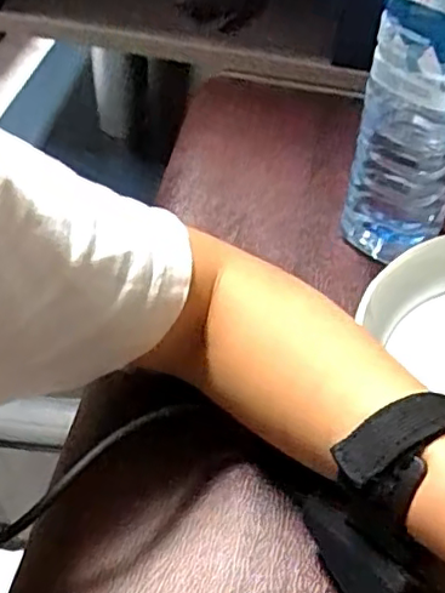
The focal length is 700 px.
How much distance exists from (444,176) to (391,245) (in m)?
0.06

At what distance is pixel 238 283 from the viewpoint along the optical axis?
0.34m

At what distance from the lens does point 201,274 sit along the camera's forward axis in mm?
349

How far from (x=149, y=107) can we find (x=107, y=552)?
17.50 inches

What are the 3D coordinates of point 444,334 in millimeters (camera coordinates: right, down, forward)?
(136, 23, 423)

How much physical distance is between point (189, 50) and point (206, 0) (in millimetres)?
90

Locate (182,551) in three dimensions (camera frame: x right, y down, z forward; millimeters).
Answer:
(-20, 127, 337)

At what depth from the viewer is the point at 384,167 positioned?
0.45m

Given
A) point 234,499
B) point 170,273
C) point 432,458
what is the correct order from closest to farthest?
1. point 432,458
2. point 170,273
3. point 234,499

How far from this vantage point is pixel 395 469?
25.8 cm

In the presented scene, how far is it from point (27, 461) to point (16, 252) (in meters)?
0.27

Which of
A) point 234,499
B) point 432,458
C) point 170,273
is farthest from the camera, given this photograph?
point 234,499

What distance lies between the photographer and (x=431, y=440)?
0.851 feet

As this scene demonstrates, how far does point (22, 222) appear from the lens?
27.5 cm

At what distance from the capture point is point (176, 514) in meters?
0.36

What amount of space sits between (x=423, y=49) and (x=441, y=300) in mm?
150

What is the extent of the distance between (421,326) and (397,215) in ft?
0.26

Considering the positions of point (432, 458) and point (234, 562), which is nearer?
point (432, 458)

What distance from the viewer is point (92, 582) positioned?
327 millimetres

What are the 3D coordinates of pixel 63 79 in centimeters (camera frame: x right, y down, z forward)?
(-13.9, -18.9, 68.1)

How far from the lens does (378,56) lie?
0.40 m
